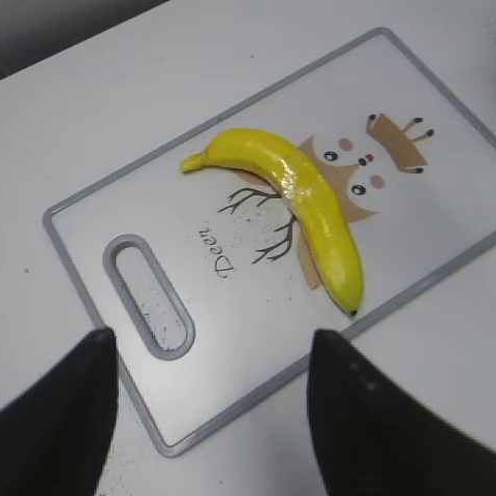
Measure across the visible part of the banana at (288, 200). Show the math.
Physical size ≈ 15.8 cm
Endpoints: (215, 137), (362, 265)
Apparent size = √((362 − 215)² + (265 − 137)²) = 195 px
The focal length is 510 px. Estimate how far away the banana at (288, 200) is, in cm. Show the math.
Distance = focal length × physical size / apparent size = 510 × 15.8 / 195 = 41.3 cm
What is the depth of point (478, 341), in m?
0.385
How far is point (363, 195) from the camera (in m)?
0.426
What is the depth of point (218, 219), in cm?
42.6
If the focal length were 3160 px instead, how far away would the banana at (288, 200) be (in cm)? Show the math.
Distance = focal length × physical size / apparent size = 3160 × 15.8 / 195 = 256.0 cm
